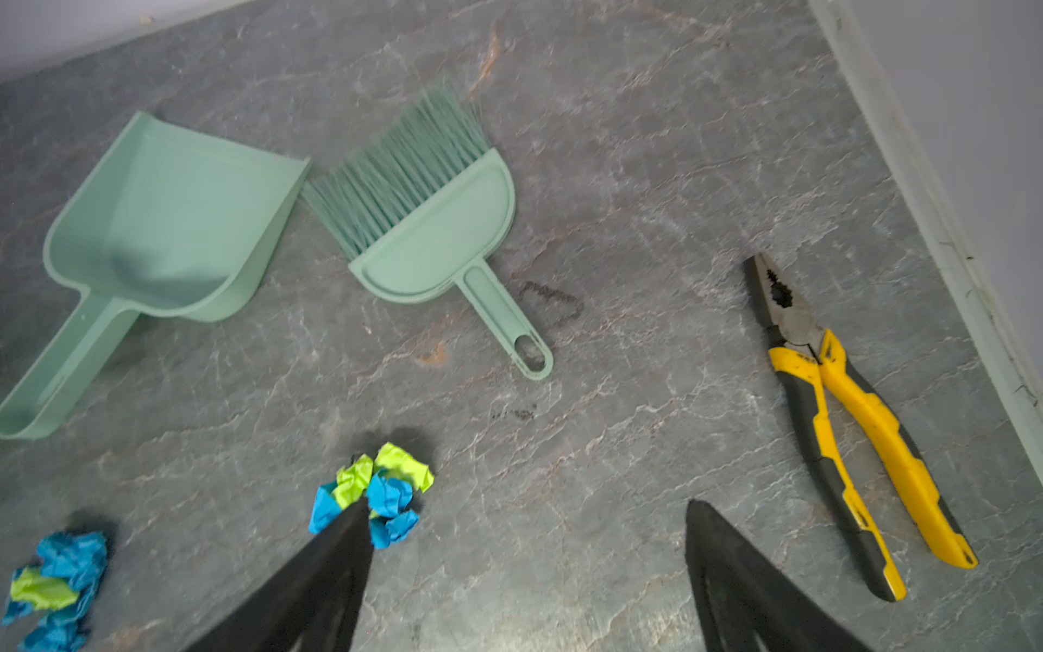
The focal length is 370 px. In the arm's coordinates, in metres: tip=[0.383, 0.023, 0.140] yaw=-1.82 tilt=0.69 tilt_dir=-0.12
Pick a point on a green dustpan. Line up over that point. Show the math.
Green dustpan: pixel (164, 225)
Spot straight below the gripper: (545, 454)
Offset right in the picture ~ -0.274 m
Offset up in the picture ~ 0.145 m
Picture right, in the arm's axes = (cos(yaw), sin(yaw)) = (cos(-1.82), sin(-1.82)) = (-0.247, -0.969)
Picture up, in the arm's axes = (-sin(yaw), cos(yaw)) = (0.969, -0.247)
Move = offset right * picture right + offset up * picture up = -0.274 * (-0.247, -0.969) + 0.145 * (0.969, -0.247) = (0.208, 0.230) m
New position = tip + move = (0.383, 0.023) + (0.208, 0.230) = (0.591, 0.253) m
Length of the move = sqrt(0.208**2 + 0.230**2) = 0.310 m
Lined up already (within 0.02 m)? 0.310 >= 0.02, so no
